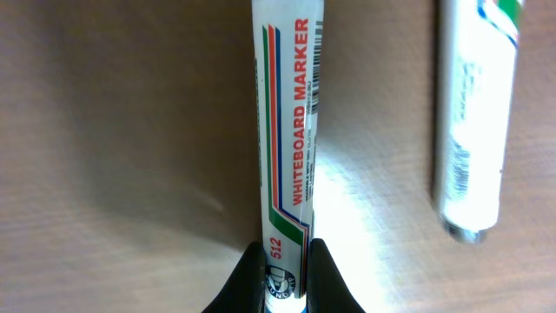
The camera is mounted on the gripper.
The white whiteboard marker at column 288, row 130 is how far from the camera? Roughly is fine. 3 inches.
What's the depth to pixel column 383, row 96? Roughly is fine. 3 inches.
Pixel column 367, row 228 and pixel column 271, row 189: which is further from the camera? Pixel column 367, row 228.
Distance of pixel column 317, row 49 from camera < 6 inches? Return a boolean. True
Range to pixel column 254, row 96? Roughly is fine. 3 inches.
Estimate the distance between the camera and pixel column 519, row 95. Roughly is fine. 3 inches.
Now find how far the white whiteboard marker at column 288, row 130 is from pixel column 522, row 71. Roughly is fine. 3 inches.
how far pixel column 317, row 49 from pixel column 367, row 228
Roughly is fine. 3 inches.
